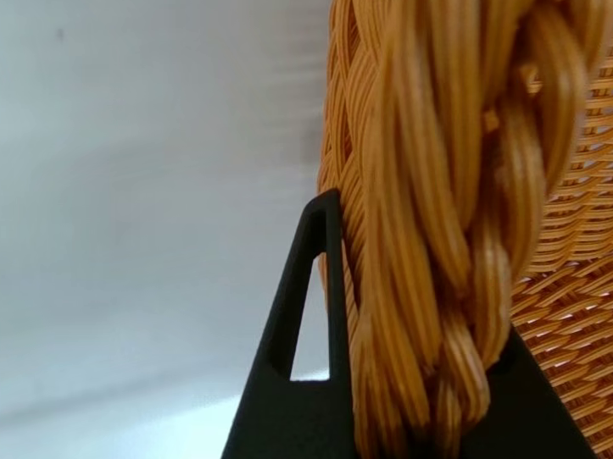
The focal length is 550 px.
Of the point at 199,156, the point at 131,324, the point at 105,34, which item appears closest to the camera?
the point at 105,34

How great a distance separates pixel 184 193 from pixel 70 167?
35mm

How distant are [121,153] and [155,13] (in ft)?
0.138

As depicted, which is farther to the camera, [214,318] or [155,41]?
[214,318]

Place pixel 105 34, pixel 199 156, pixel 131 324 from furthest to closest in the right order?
pixel 131 324 → pixel 199 156 → pixel 105 34

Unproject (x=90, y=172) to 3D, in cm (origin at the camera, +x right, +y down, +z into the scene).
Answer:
(-6.4, -1.7, 16.6)

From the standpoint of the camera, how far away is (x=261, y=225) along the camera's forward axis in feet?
0.650

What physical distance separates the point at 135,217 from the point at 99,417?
0.091 metres

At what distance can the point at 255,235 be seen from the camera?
0.655 feet

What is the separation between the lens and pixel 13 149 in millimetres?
155

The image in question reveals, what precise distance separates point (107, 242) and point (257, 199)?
0.051m

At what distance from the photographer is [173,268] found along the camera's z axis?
7.65 inches

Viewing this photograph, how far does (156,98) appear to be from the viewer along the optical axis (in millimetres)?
161

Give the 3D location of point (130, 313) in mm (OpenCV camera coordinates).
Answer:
(-63, 30, 198)

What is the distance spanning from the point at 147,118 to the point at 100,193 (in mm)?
28

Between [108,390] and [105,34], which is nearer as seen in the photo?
[105,34]

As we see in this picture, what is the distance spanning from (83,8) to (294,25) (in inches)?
2.27

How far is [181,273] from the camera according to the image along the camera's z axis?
0.645ft

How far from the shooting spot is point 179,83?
0.161 meters

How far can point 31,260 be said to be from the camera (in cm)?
17.5

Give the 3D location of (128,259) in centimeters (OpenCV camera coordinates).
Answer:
(-5.9, 1.0, 18.6)

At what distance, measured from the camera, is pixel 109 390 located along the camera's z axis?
0.701ft
